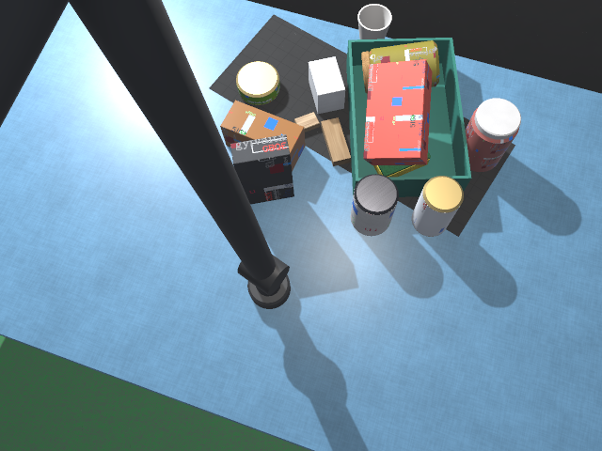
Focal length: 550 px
the box near (326, 85) camera range: 1.025 metres
camera range to the can near (373, 204): 0.887 metres
estimated 3D distance, the cup near (373, 21) to the block near (335, 142): 0.284 metres
the block near (335, 142) range from camera: 1.032 metres
the cup near (373, 21) depth: 1.110 metres
depth of the spot at (353, 146): 0.981 metres
